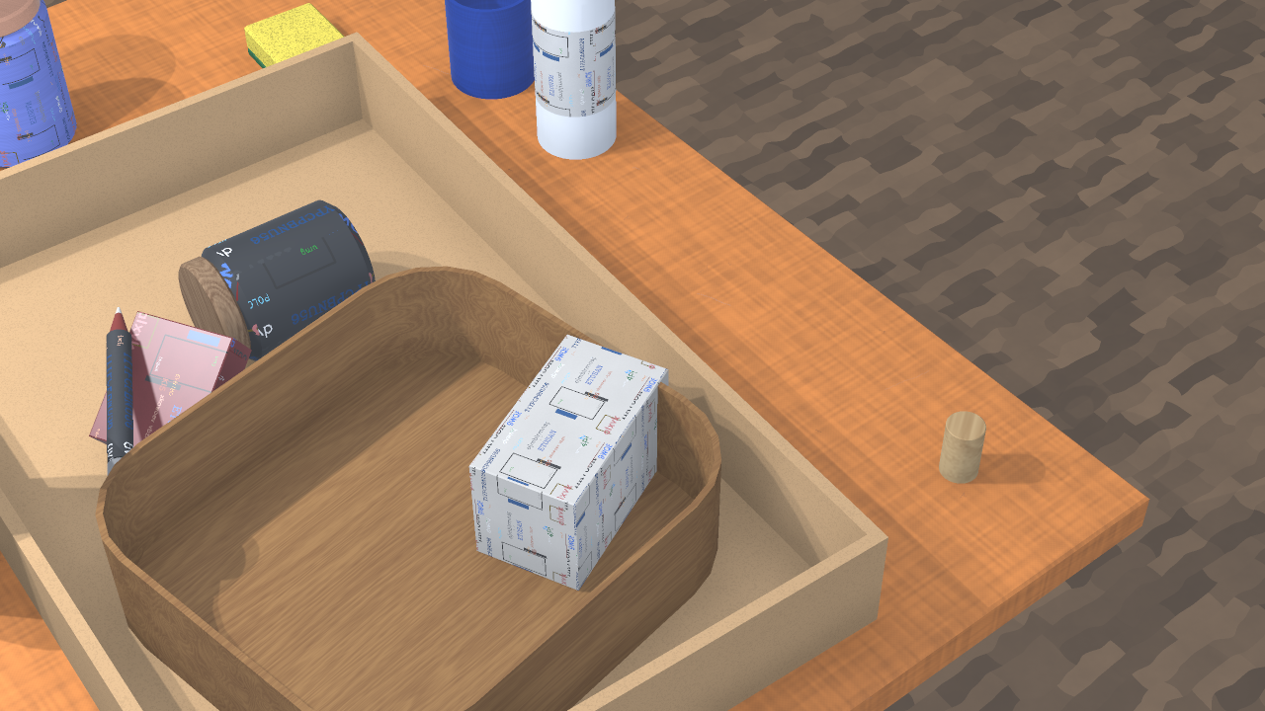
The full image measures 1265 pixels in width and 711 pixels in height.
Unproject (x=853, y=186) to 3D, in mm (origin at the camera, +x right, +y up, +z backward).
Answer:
(290, 223, -2525)

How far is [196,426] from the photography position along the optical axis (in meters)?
1.148

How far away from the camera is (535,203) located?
4.221ft

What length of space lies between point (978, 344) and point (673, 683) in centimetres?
135.6

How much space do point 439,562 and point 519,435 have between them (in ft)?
0.321

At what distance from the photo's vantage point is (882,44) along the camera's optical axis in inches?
108.25

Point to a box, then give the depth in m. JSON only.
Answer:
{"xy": [568, 462], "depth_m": 1.108}

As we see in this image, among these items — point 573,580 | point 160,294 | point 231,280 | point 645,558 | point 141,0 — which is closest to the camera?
point 645,558

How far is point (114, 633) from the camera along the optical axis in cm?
112.3

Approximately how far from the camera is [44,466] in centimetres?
121.6

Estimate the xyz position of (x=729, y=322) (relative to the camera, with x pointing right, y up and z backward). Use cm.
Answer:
(6.7, 2.3, -131.3)

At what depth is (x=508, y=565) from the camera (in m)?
1.154

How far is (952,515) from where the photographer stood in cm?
118.9

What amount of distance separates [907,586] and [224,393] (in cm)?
42.6

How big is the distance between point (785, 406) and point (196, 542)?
0.384 meters

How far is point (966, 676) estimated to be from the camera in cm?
196.7

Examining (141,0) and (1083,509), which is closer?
(1083,509)

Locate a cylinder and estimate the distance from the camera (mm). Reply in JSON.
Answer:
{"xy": [962, 446], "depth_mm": 1184}

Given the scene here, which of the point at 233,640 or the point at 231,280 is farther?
the point at 231,280
